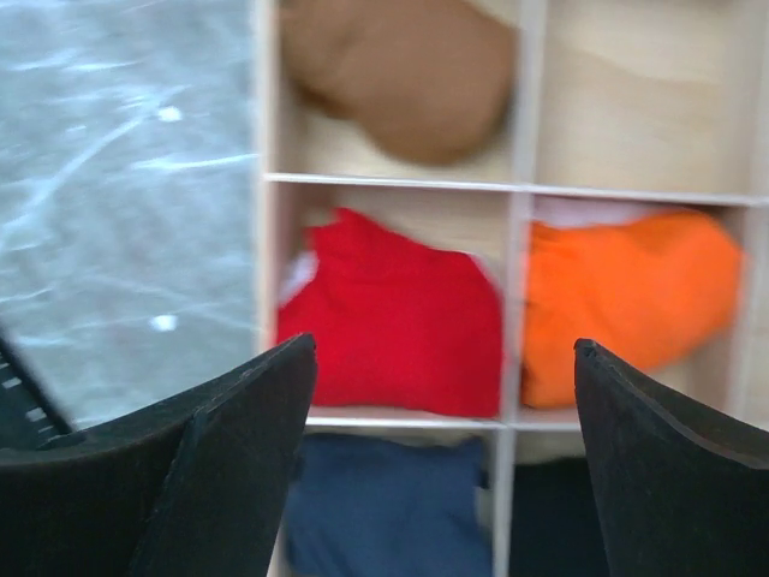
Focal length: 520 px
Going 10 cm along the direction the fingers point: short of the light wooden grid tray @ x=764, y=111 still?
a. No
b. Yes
b
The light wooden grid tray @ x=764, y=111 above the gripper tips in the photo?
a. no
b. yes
b
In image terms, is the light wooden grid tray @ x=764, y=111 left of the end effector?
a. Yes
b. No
b
